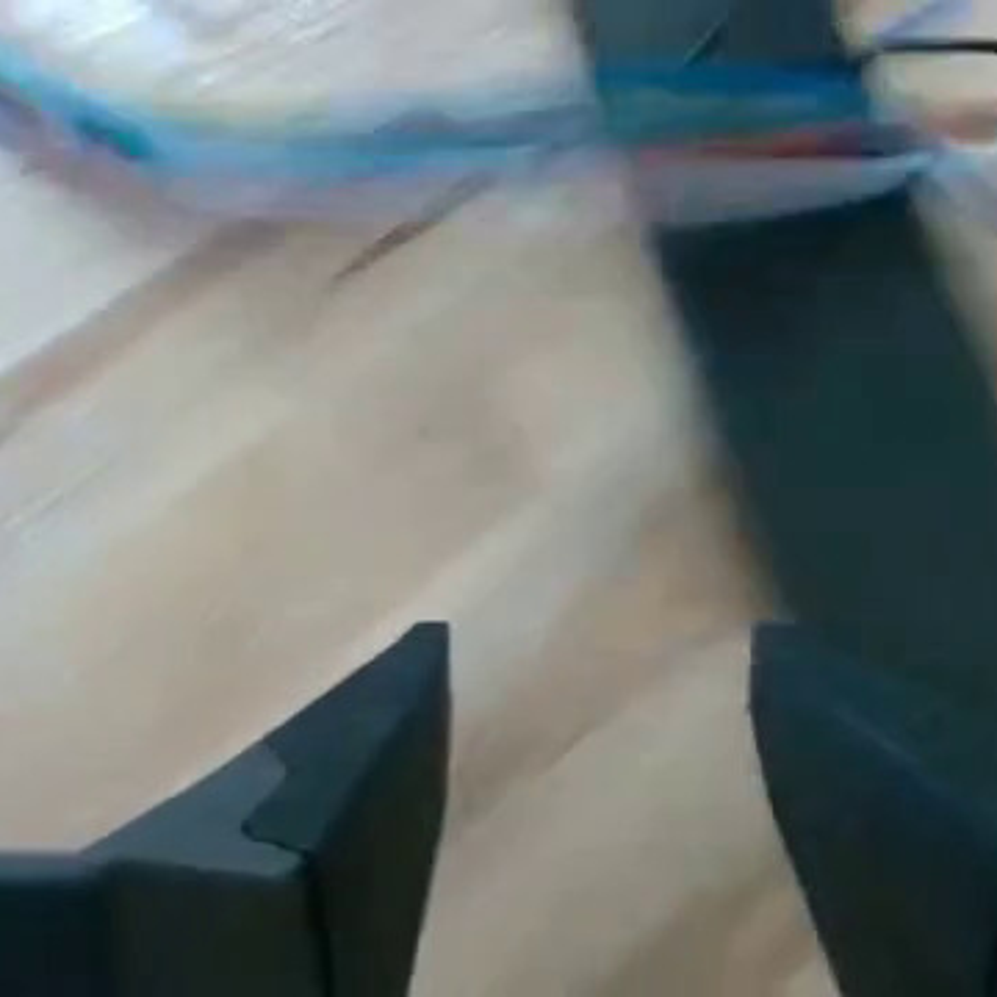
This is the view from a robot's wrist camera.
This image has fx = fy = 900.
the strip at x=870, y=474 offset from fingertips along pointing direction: 75 mm
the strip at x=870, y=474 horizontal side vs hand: right
